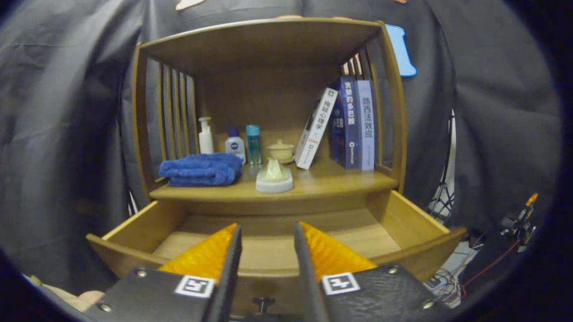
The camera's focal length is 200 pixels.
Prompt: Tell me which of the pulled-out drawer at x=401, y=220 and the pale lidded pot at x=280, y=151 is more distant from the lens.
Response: The pale lidded pot

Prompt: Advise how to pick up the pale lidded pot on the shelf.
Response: Gently, keeping it upright so the lid stays on.

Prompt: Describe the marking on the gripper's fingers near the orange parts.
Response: Each has a white tag with a black, square, code-like pattern.

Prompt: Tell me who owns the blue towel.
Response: Can't tell from the photo.

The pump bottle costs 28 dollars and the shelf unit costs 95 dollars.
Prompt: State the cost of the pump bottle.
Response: 28 dollars

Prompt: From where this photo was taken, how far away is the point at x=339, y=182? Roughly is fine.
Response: 42 cm

